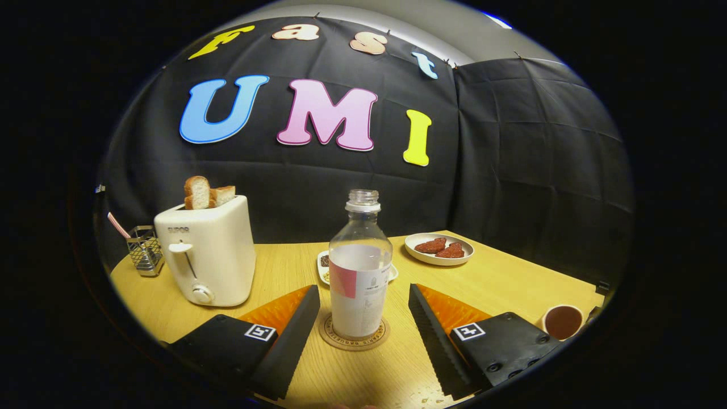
(1) Give me the range from the camera to the small dish @ (324, 270). Roughly is fine. Spell it out.
Solution: fourteen inches
(2) What distance is the bottle @ (359, 267) from the camera at? Roughly is fine. Spell it out.
Solution: six inches
(3) What's the distance to the round coaster @ (354, 345) from the camera position? Roughly is fine. Spell it out.
Solution: six inches
